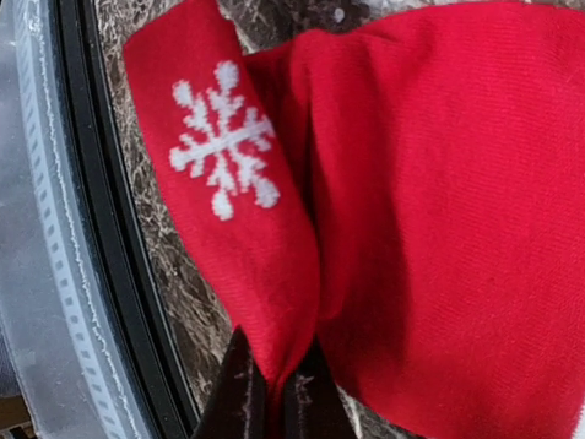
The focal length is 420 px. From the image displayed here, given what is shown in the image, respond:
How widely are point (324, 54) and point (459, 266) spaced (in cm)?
4.5

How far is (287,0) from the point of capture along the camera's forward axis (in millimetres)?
90

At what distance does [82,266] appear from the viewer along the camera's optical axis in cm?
19.1

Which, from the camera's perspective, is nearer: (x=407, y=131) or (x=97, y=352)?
(x=407, y=131)

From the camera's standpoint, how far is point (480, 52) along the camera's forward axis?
0.202 feet

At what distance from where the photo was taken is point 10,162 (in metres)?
0.280

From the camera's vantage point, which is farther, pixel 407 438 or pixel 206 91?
pixel 407 438

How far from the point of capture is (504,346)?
6.5cm

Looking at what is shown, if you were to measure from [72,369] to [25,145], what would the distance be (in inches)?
6.13

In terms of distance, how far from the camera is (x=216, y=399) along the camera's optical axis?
5.6cm

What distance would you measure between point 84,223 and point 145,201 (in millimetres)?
67

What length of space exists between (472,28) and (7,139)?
0.340m

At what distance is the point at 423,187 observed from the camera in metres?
0.072

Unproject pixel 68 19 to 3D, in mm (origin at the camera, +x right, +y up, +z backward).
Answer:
(-115, 102, -177)

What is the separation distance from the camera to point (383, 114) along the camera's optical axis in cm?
7.4

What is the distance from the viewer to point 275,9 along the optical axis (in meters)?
0.093

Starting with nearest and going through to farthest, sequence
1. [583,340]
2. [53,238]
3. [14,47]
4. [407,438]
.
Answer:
[583,340], [407,438], [53,238], [14,47]

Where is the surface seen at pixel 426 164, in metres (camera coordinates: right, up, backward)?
(0.024, 0.009, -0.072)

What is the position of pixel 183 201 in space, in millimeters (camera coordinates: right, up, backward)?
(-19, 3, -72)

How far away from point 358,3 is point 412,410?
0.086m

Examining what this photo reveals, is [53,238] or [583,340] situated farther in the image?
[53,238]

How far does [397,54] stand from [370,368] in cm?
6.3

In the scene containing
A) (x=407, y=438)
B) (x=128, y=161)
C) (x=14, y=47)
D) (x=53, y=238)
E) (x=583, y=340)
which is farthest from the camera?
(x=14, y=47)
